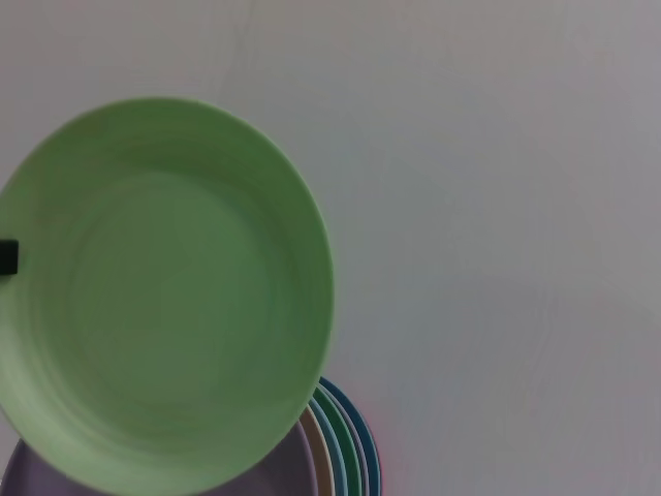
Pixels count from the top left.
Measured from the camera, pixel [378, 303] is 53.2 centimetres away.
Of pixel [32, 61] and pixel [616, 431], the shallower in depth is pixel [616, 431].
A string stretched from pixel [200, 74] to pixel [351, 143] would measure 15.5 centimetres.
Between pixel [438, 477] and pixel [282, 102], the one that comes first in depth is pixel [438, 477].
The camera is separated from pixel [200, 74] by 58.4 centimetres.
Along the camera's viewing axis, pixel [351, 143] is 56.9 centimetres out.
